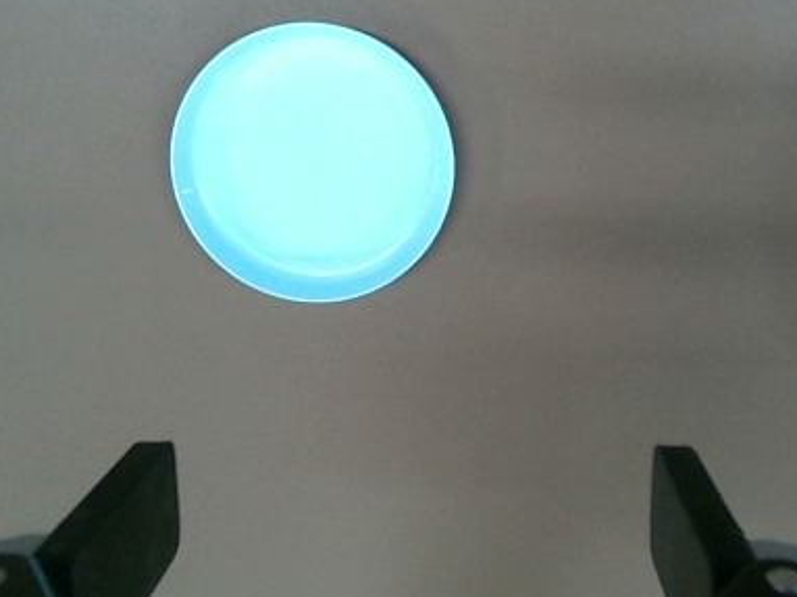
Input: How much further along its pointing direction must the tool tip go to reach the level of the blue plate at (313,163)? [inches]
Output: 15.0 in
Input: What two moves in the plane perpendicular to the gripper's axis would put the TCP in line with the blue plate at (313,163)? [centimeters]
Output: 9.1 cm to the left; 4.4 cm up
